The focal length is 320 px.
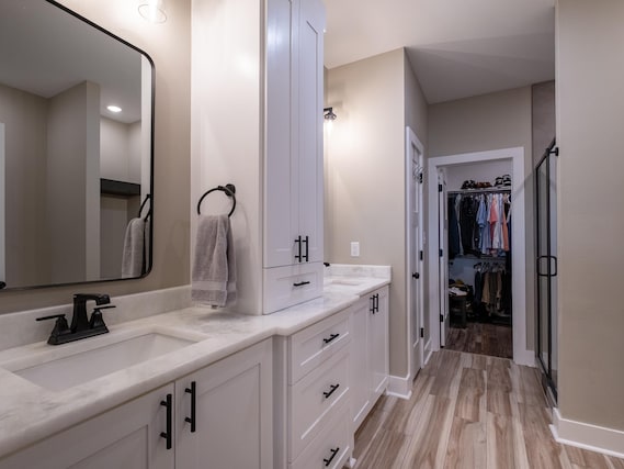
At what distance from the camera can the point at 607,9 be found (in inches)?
74.4

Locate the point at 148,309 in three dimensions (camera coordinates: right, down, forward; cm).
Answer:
(-68, 31, 133)

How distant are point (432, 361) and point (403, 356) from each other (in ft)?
3.06

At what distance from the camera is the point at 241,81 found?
1.43m

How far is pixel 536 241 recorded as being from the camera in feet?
9.98

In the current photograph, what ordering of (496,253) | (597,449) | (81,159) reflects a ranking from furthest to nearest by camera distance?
(496,253) > (597,449) > (81,159)

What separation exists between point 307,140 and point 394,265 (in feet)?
4.36

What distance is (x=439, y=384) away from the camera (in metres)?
2.73

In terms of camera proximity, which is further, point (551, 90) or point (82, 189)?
point (551, 90)

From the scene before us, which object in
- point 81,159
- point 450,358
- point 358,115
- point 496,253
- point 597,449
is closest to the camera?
point 81,159

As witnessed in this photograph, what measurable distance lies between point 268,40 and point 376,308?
68.9 inches

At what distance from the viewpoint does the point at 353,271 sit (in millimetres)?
2700

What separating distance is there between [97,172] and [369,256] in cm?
200

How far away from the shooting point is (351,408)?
1.72 m

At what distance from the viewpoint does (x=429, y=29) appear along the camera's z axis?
233 cm

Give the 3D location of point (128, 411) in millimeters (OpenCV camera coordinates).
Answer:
(-411, 397, 720)

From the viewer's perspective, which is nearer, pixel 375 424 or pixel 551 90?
pixel 375 424

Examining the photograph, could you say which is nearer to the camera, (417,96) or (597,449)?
(597,449)

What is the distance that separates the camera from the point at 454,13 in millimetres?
2181

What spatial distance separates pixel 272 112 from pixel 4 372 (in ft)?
4.06

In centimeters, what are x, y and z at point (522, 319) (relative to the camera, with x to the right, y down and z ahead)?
(210, 84, 315)

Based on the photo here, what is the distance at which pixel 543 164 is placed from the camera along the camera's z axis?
2.77 meters

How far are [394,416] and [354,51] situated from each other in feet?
9.25
